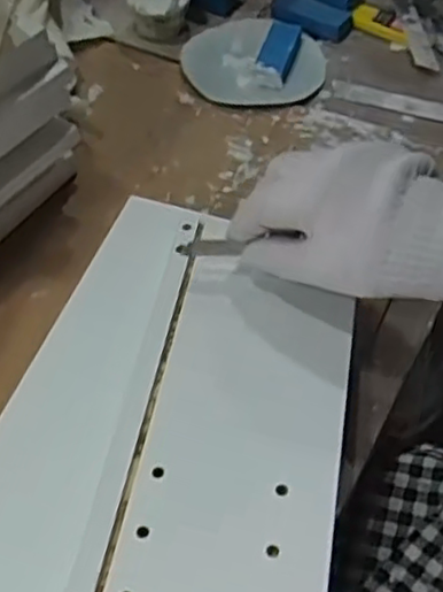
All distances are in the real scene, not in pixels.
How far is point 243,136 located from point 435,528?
1.047 ft

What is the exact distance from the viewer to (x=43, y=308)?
528mm

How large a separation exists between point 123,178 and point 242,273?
145 millimetres

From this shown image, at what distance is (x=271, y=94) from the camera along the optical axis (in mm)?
631

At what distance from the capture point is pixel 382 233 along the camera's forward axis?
0.40m

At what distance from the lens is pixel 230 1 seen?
707 mm

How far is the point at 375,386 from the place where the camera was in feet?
1.56

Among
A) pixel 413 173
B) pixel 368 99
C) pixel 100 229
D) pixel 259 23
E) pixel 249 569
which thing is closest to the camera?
pixel 249 569

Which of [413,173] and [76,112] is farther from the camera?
[76,112]

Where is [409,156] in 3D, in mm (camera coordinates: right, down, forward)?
(101, -75, 419)

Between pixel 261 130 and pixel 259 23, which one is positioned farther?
pixel 259 23

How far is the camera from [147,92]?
641mm

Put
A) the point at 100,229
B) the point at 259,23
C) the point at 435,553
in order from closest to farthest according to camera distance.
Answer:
the point at 435,553
the point at 100,229
the point at 259,23

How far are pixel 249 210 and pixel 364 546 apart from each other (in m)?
0.22

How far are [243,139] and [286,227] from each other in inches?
7.50

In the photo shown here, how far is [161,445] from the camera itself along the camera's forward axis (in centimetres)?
41.1

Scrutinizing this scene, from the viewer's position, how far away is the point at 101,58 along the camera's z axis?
0.67 metres

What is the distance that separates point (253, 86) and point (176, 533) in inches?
15.15

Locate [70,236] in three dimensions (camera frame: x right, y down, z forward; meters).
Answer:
(-0.106, -0.042, 0.557)

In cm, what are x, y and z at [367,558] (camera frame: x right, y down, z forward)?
(9.0, 16.1, 47.8)

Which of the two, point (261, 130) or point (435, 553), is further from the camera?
point (261, 130)

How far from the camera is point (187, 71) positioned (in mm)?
652

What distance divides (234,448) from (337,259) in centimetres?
11.3
